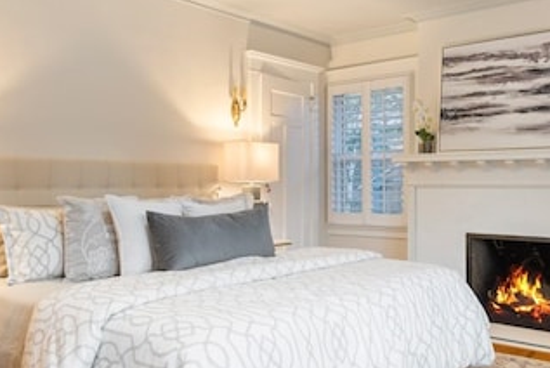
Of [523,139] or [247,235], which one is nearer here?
[247,235]

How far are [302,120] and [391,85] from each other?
85cm

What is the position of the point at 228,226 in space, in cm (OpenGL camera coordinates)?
(-25, -23, -325)

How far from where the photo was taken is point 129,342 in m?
2.01

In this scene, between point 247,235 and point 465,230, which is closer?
point 247,235

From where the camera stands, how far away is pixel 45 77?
3632 millimetres

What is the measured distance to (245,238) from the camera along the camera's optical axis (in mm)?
3295

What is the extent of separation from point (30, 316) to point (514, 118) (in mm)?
3577

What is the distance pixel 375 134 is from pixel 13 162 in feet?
10.5

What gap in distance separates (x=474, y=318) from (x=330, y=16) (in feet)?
9.45

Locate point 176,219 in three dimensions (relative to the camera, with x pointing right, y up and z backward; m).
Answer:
(-0.50, -0.18, -3.08)

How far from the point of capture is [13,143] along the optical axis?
347 centimetres

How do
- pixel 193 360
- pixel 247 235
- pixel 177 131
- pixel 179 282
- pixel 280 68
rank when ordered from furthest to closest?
pixel 280 68 > pixel 177 131 > pixel 247 235 > pixel 179 282 > pixel 193 360

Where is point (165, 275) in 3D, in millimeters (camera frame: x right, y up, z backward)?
(-495, -413, -2753)

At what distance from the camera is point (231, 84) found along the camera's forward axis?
191 inches

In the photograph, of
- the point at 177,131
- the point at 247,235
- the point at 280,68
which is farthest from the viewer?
the point at 280,68

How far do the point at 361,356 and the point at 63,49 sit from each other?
8.53 ft

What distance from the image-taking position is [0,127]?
3.42 meters

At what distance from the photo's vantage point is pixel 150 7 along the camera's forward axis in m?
4.23

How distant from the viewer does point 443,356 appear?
9.50ft

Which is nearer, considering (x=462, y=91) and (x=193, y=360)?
(x=193, y=360)

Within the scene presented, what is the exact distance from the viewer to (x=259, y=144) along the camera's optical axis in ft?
14.9

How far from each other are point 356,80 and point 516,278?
7.31 feet
